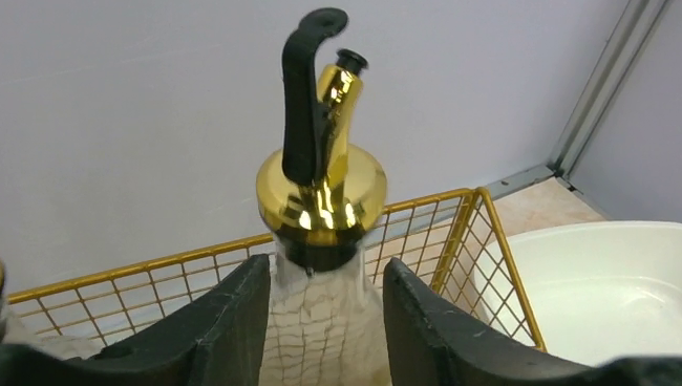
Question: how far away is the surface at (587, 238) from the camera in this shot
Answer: About 44.2cm.

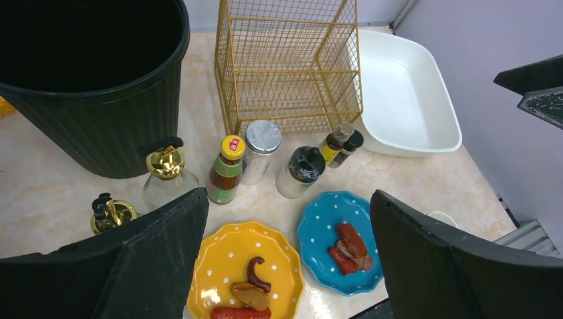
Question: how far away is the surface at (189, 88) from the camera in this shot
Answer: About 62.8cm.

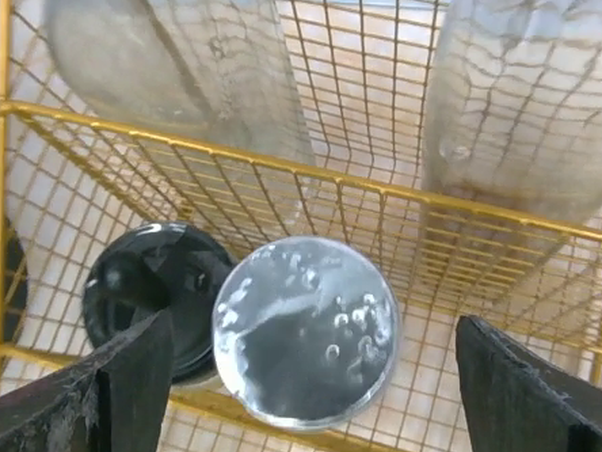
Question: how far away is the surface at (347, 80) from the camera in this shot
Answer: About 38.5cm.

